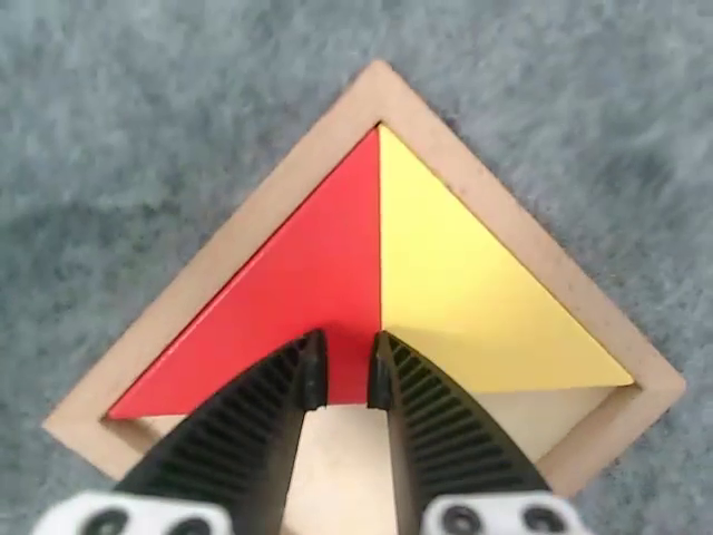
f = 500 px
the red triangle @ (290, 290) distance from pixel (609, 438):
0.10 meters
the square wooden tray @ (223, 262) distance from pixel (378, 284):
0.04 meters
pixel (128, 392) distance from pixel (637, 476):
0.15 meters
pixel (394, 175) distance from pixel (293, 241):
0.03 meters
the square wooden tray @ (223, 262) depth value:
0.12 meters
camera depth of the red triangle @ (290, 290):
0.12 meters
